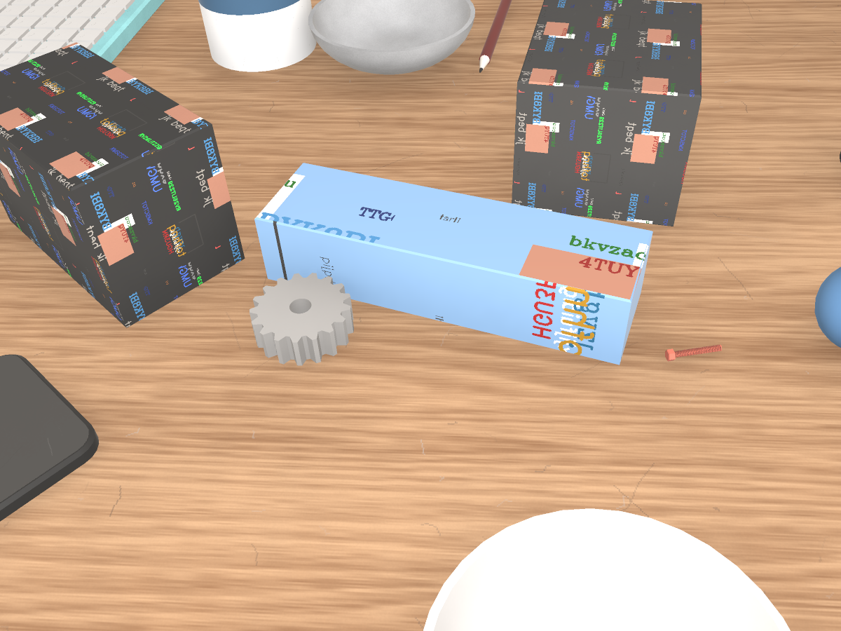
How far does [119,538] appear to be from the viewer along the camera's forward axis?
0.996 ft

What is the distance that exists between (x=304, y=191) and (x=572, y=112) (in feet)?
0.440

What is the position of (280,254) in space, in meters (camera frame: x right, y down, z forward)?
(-0.066, -0.029, 0.389)

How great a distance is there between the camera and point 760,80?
1.731 feet

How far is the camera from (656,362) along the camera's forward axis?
0.356 meters

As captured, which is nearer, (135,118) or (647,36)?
(135,118)

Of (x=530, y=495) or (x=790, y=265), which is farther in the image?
(x=790, y=265)

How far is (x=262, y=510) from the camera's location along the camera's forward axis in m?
0.310

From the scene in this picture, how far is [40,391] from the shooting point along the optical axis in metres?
0.347

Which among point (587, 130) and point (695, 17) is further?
point (695, 17)

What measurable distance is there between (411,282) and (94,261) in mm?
141

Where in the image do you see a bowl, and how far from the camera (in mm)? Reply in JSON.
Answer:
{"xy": [391, 32], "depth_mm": 590}

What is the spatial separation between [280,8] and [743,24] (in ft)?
1.075

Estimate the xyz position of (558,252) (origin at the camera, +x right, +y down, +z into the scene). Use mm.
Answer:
(59, -27, 353)

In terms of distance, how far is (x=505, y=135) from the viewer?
0.493 m

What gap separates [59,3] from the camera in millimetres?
619

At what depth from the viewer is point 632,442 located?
326 mm

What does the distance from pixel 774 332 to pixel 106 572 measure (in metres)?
0.293
